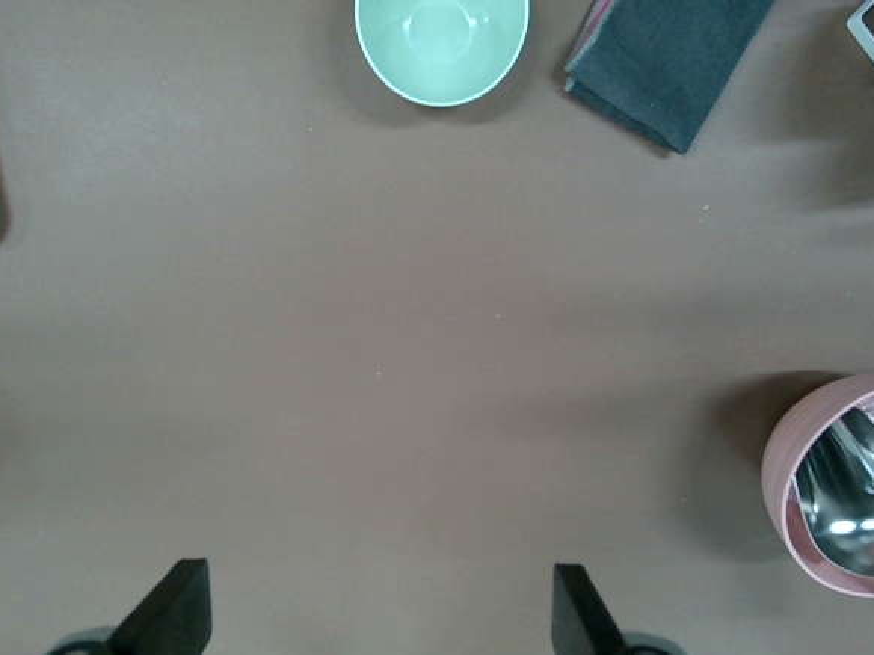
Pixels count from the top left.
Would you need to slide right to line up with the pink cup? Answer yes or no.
Yes.
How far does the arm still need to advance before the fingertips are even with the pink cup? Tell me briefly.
0.301 m forward.
